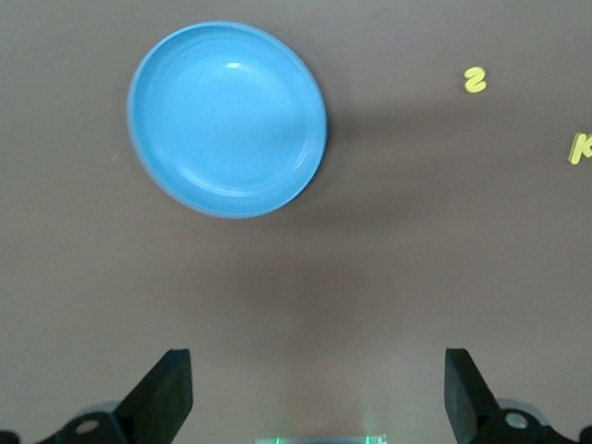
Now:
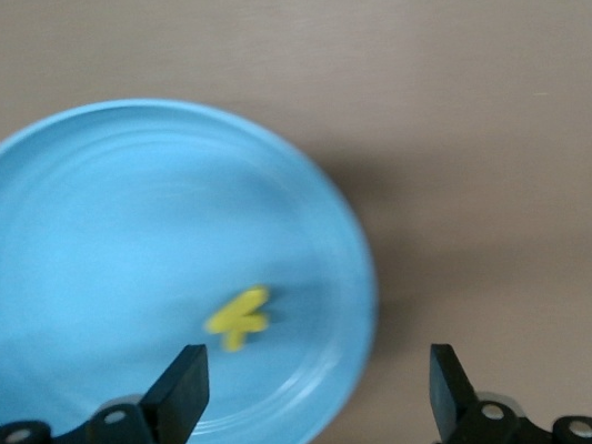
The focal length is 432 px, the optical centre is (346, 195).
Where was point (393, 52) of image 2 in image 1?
[343, 3]
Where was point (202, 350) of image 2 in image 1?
on the gripper
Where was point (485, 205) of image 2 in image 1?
[390, 88]
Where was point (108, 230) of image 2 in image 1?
[202, 86]
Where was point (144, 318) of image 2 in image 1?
[217, 131]
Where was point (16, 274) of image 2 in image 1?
[162, 104]
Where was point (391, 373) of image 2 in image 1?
[338, 175]
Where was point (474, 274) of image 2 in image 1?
[383, 125]
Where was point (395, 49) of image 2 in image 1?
[344, 1]
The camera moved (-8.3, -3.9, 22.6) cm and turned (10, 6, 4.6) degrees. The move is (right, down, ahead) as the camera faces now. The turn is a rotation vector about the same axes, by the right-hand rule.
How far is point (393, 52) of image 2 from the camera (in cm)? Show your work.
Same point in image 1: (343, 3)
Lens distortion: small
Without the rotation = (343, 3) rotated by (-10, -6, -4.6) degrees = (287, 89)
Parallax in x = 287 - 393 = -106 px
Pixels from centre = 287 - 346 = -59 px
Depth = (focal length * move right - pixels from centre * move ahead) / parallax = (432 * (-8.3) - (-59) * 22.6) / (-106) = (-3585.6 - (-1333.4)) / (-106) = -2252.2 / (-106) = 21.2 cm
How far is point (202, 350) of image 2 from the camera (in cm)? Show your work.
Same point in image 1: it moves with the camera, so can't triangulate
Depth: about 14.7 cm
